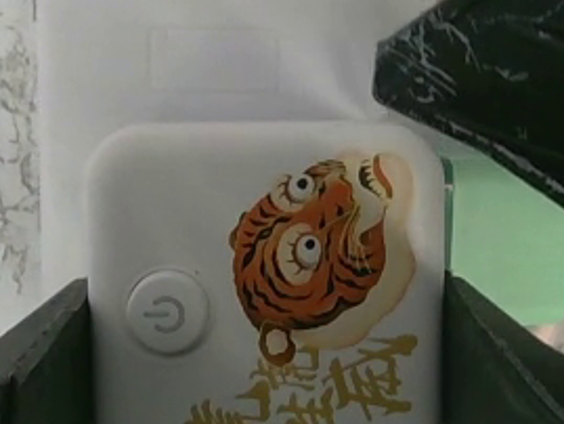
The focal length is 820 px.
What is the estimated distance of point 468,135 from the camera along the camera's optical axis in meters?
0.151

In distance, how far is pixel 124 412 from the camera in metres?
0.127

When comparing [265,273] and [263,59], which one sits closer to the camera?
[265,273]

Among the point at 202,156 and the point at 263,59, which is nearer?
the point at 202,156

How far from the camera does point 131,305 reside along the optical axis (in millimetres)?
125

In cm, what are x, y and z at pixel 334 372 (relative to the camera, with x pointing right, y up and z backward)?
(0.8, -2.5, -12.8)

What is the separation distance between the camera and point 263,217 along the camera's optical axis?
12.5 cm

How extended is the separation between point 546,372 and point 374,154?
4.2 cm

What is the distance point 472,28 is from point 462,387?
0.203 feet

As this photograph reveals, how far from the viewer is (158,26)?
17.8cm

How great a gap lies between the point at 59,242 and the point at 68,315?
60 millimetres

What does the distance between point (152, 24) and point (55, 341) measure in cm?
8.7

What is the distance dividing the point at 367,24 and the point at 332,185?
67 mm

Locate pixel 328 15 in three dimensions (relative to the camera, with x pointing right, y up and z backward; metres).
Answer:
(0.010, 0.043, -0.179)

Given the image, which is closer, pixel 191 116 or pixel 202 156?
pixel 202 156

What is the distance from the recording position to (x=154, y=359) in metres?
0.126

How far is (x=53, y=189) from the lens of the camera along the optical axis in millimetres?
181

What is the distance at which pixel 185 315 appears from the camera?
0.410 ft

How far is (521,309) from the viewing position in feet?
0.653

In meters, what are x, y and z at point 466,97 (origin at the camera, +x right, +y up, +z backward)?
(0.034, 0.021, -0.150)
